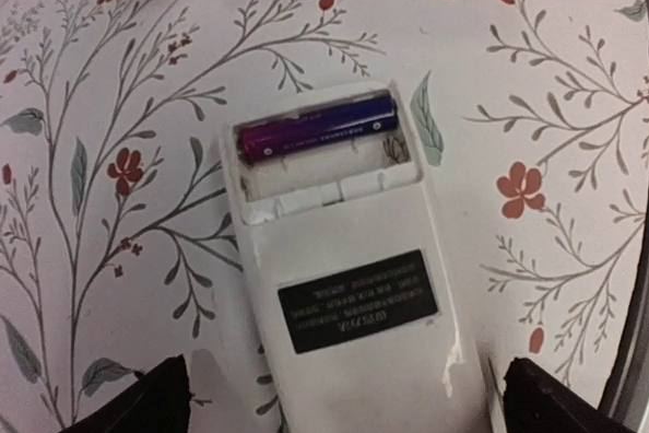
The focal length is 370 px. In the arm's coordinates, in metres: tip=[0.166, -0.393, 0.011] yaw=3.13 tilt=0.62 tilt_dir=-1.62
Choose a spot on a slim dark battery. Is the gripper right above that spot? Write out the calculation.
Slim dark battery: pixel (323, 126)
Where the gripper would land: (347, 383)
Error right in the image ≈ -0.007 m
Error up in the image ≈ 0.071 m
Image right, in the arm's axes = (cos(yaw), sin(yaw)) = (cos(3.13), sin(3.13)) = (-1.000, 0.012)
Image up, in the arm's axes = (-sin(yaw), cos(yaw)) = (-0.012, -1.000)
Move = error right · image right + error up · image up = -0.007 · (-1.000, 0.012) + 0.071 · (-0.012, -1.000) = (0.006, -0.071) m
Target = tip + move = (0.166, -0.393) + (0.006, -0.071) = (0.172, -0.464) m
Distance to move = √(0.006² + (-0.071)²) = 0.071 m
Lined up (within 0.02 m)? 0.071 ≥ 0.02, so no
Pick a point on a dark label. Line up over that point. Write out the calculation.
Dark label: pixel (351, 304)
Where the gripper would land: (347, 383)
Error right in the image ≈ 0.001 m
Error up in the image ≈ 0.024 m
Image right, in the arm's axes = (cos(yaw), sin(yaw)) = (cos(3.13), sin(3.13)) = (-1.000, 0.012)
Image up, in the arm's axes = (-sin(yaw), cos(yaw)) = (-0.012, -1.000)
Move = error right · image right + error up · image up = 0.001 · (-1.000, 0.012) + 0.024 · (-0.012, -1.000) = (-0.001, -0.024) m
Target = tip + move = (0.166, -0.393) + (-0.001, -0.024) = (0.165, -0.417) m
Distance to move = √((-0.001)² + (-0.024)²) = 0.024 m
Lined up already (within 0.02 m)? 0.024 ≥ 0.02, so no
